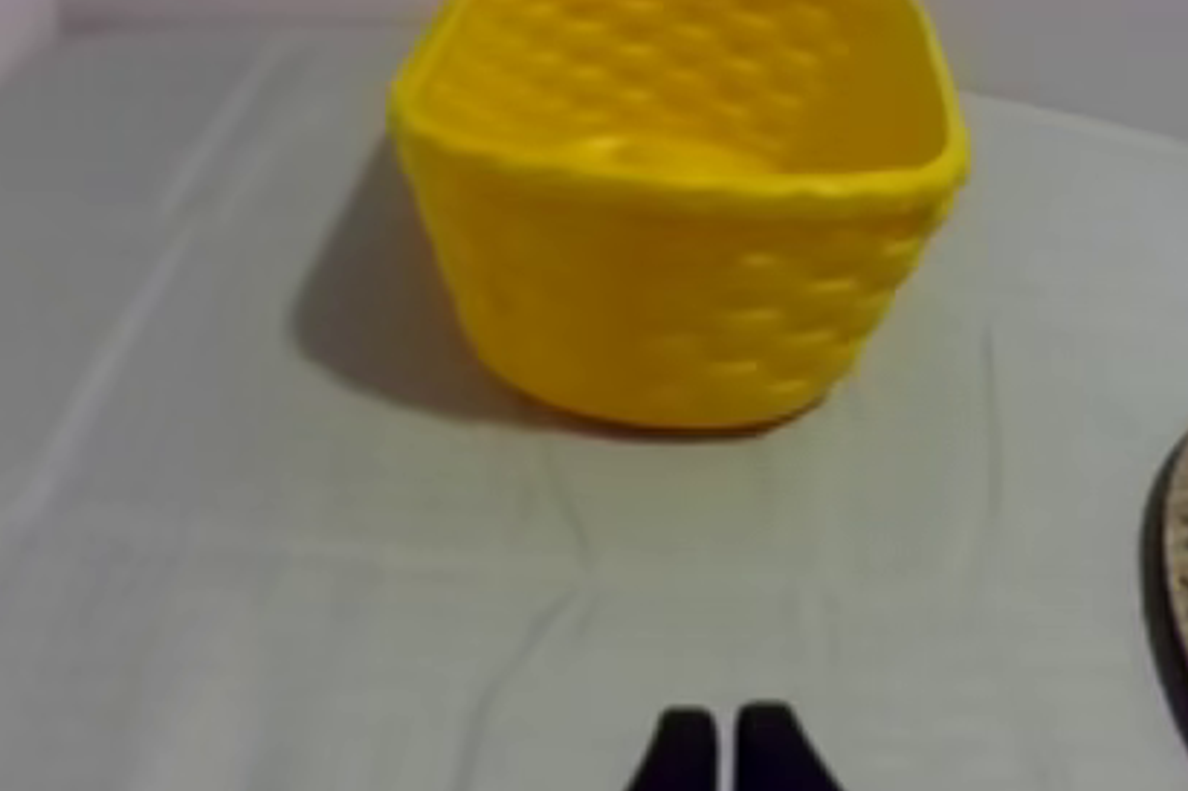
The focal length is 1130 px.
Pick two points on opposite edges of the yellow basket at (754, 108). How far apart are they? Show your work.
True size ≈ 16.7 cm
Edges: (421, 208), (946, 208)
Apparent size = 946 − 421 = 525 px
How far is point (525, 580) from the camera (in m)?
0.348
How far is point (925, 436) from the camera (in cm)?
42.3
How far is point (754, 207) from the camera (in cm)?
30.6
